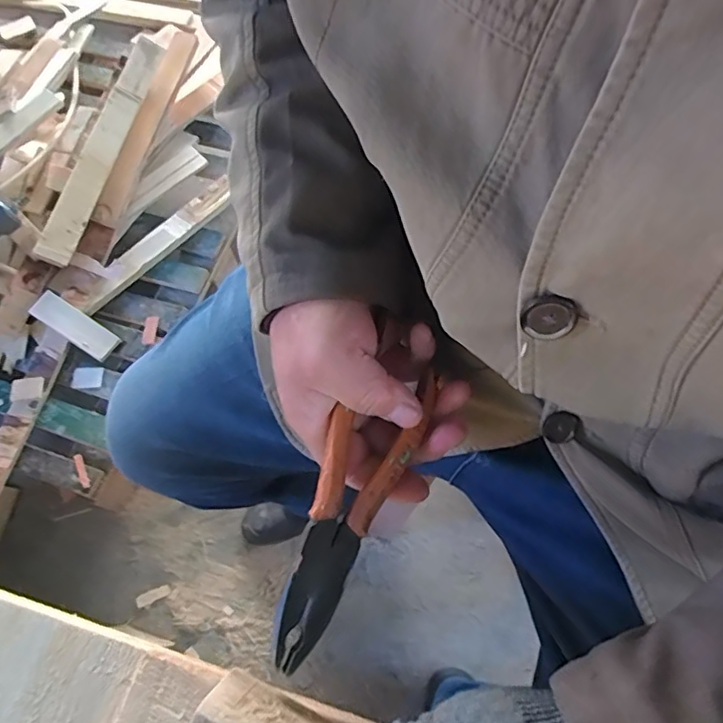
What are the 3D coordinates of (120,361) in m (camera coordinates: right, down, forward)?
(-0.413, -0.001, 0.929)

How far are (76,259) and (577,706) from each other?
0.985 metres

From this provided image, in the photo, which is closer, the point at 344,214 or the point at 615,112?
the point at 615,112

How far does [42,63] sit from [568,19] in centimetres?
128.3

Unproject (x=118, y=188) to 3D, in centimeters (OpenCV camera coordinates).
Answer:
(-44.4, -31.6, 98.8)

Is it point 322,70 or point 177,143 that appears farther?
point 177,143

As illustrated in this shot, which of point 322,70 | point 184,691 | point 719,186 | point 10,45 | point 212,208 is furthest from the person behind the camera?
point 10,45

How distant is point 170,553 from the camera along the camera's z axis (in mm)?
907

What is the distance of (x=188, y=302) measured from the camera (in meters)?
0.964

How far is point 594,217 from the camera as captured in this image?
0.173m

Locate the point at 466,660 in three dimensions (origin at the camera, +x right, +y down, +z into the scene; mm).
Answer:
(160, 456, 826)

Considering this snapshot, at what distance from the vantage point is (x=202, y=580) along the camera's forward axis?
892mm

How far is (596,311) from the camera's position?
201mm

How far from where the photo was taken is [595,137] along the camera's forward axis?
167 mm

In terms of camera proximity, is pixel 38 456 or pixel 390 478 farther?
pixel 38 456

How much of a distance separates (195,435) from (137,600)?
555 millimetres

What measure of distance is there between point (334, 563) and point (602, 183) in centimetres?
21.5

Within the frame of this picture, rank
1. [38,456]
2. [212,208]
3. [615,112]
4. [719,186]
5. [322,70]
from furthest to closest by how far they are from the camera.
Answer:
[212,208] → [38,456] → [322,70] → [615,112] → [719,186]

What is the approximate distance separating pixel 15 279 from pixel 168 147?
1.235 feet

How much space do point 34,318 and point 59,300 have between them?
5.3 centimetres

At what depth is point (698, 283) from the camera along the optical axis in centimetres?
15.8

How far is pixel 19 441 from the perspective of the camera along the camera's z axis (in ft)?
2.836

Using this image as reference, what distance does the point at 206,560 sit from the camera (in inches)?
35.53
